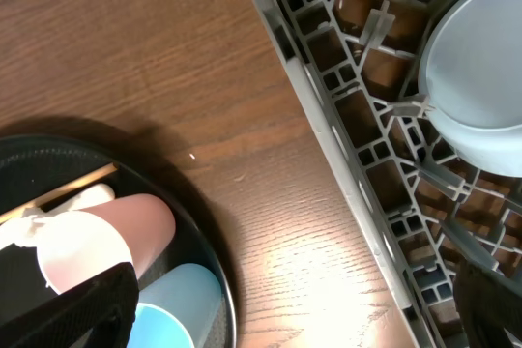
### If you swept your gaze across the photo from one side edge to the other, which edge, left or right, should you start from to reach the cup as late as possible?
right

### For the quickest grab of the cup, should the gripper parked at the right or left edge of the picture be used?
left

